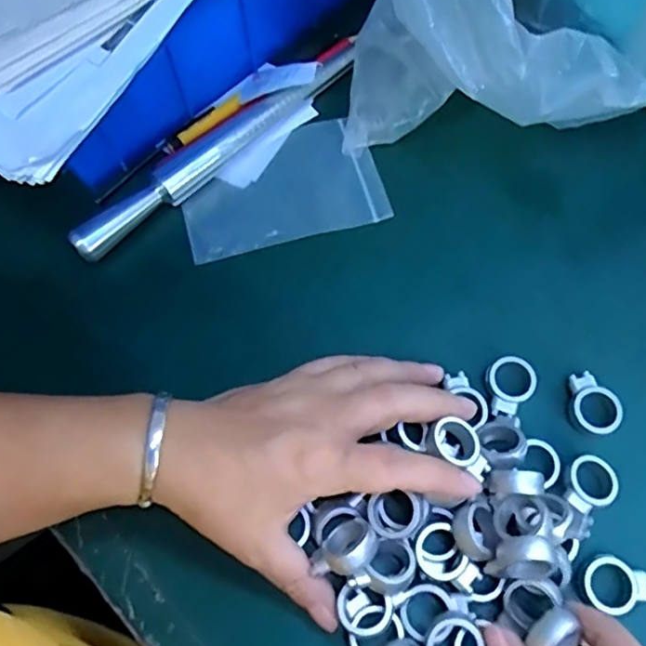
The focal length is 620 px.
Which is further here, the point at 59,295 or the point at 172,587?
the point at 59,295

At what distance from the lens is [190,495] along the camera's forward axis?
278mm

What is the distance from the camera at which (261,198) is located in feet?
1.260

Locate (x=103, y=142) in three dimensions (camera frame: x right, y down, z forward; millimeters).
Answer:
(-132, -108, 369)

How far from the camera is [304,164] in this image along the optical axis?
388 mm

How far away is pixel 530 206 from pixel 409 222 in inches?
2.95

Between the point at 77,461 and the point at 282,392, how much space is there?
9.9cm

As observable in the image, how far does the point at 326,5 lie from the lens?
41.2 cm

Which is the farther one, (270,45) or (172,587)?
(270,45)

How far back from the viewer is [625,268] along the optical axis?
0.369m

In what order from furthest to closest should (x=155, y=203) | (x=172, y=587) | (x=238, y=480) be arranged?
(x=155, y=203) → (x=172, y=587) → (x=238, y=480)

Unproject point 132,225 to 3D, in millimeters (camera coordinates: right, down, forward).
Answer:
(-114, -58, 368)

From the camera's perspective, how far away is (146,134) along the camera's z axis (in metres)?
0.381

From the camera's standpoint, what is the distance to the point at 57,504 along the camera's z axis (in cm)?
28.7

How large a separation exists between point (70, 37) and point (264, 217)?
0.457 feet

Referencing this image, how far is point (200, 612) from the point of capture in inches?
12.01

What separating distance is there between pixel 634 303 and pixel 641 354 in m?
0.031

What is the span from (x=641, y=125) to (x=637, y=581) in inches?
10.69

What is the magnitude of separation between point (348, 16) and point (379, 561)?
35.0 cm

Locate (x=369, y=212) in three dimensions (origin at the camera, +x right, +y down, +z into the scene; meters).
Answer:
(0.029, -0.068, 0.377)

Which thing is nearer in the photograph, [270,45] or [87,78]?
[87,78]

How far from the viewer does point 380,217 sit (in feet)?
1.238

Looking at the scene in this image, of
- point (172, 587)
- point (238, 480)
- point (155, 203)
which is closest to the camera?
point (238, 480)
